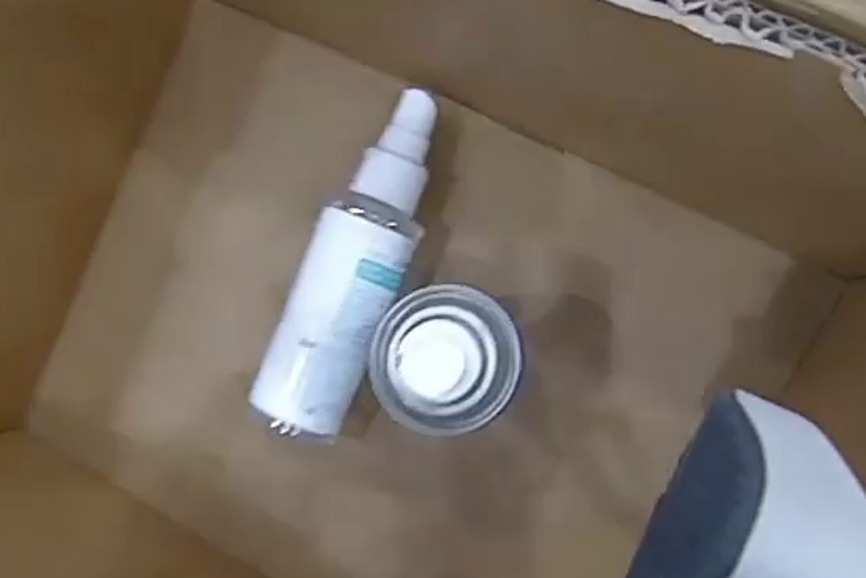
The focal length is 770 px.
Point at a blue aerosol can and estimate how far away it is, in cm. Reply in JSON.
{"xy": [446, 354], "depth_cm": 28.0}
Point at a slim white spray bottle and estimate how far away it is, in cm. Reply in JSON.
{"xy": [348, 277], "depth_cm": 29.2}
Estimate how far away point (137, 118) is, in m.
0.334
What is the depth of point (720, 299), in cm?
29.1
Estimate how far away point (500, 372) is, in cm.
27.7
